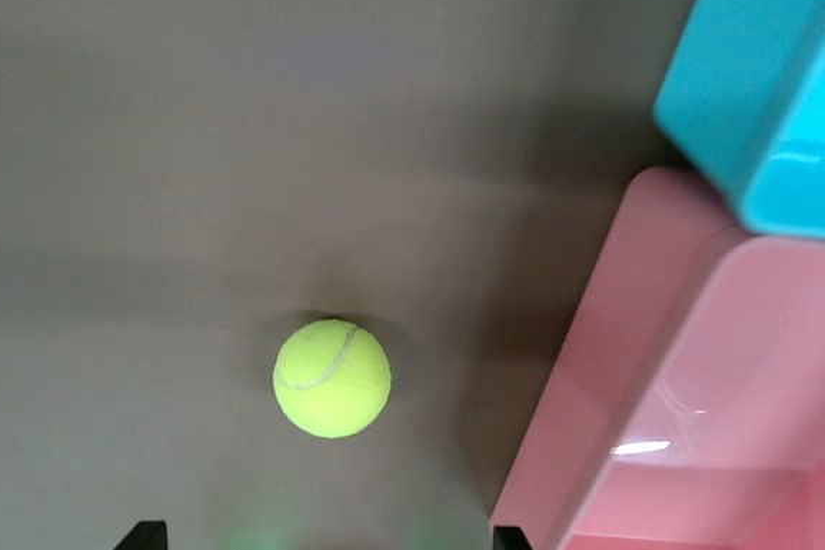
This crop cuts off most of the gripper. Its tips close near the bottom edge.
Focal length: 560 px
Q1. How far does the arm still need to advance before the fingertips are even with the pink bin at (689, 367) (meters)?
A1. It's 0.187 meters.

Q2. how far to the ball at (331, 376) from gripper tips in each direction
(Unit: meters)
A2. 0.009 meters left, 0.024 meters up and 0.125 meters forward to get there.

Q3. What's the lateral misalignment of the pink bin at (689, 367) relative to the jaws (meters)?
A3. Roughly 0.215 meters right for the pink bin at (689, 367).

